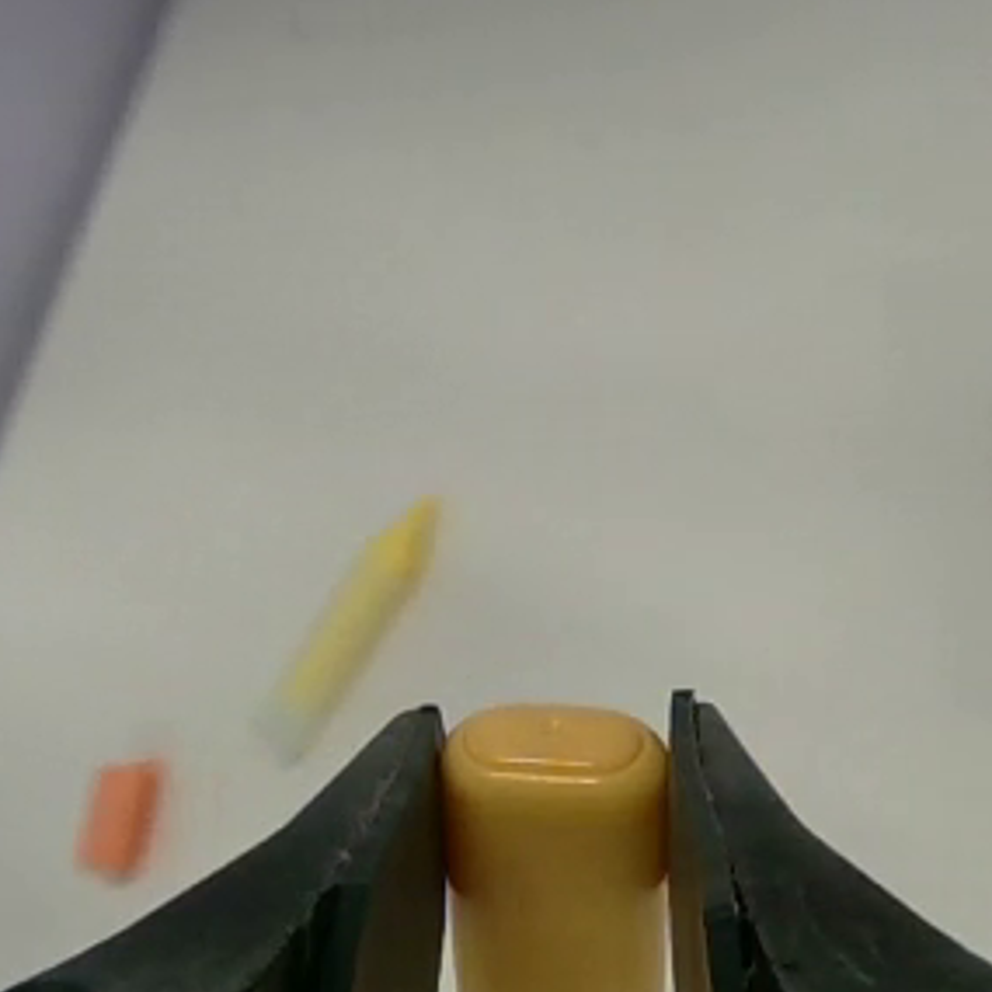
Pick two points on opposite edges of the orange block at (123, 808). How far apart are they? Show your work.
True span ≈ 4.4 cm
Endpoints: (105, 878), (135, 764)
Span in the image = √((135 − 105)² + (878 − 764)²) = 118 px
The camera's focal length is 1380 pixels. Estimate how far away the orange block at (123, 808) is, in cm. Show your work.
Distance = focal length × true span ÷ span in the image = 1380 × 4.4 ÷ 118 = 51.5 cm
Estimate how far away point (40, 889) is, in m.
0.546
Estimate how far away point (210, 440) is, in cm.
56.6
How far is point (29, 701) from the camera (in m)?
0.588
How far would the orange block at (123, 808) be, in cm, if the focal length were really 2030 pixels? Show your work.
Distance = focal length × true span ÷ span in the image = 2030 × 4.4 ÷ 118 = 75.7 cm
